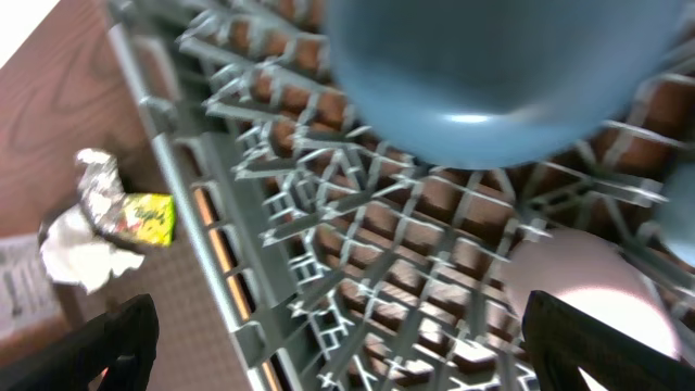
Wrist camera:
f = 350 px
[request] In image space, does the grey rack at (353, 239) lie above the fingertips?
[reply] yes
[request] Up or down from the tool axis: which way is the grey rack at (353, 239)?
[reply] down
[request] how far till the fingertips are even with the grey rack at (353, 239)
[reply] 7.3 in
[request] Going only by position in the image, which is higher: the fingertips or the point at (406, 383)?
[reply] the fingertips
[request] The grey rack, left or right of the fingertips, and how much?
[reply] 0.3 in right
